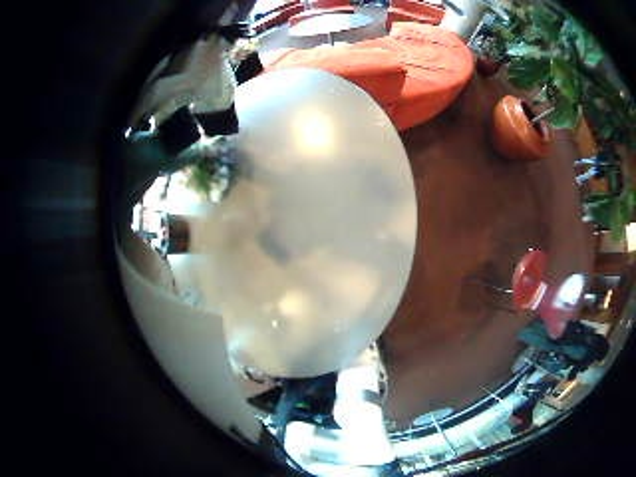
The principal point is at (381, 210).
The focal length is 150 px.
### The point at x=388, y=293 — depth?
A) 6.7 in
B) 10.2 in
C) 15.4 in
B

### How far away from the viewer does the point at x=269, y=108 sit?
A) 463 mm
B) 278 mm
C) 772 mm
B

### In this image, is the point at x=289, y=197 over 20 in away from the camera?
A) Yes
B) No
B

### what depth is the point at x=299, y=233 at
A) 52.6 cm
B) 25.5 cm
B

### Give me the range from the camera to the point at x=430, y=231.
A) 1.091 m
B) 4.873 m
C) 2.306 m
A

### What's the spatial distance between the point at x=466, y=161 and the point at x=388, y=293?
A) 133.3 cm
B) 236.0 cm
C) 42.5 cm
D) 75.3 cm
A

